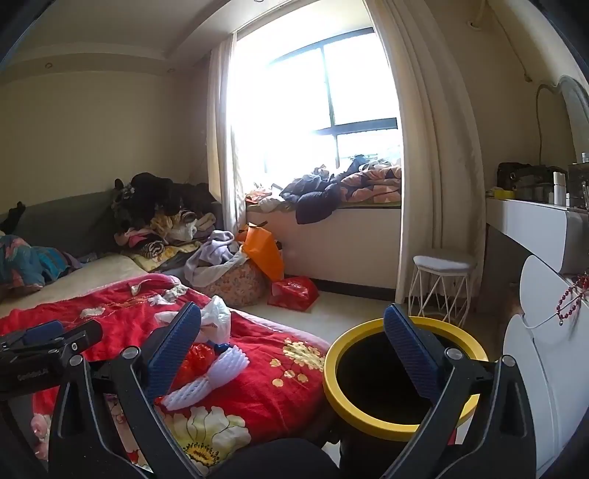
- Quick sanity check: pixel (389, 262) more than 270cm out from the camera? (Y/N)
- N.
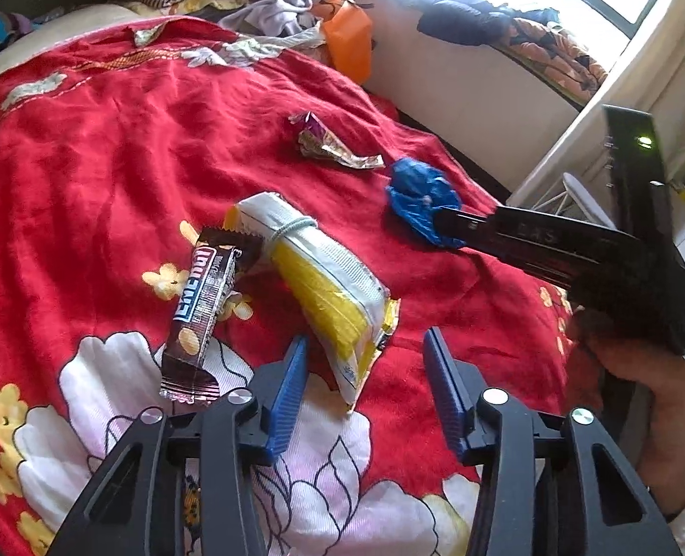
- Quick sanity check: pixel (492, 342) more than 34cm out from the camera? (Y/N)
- N.
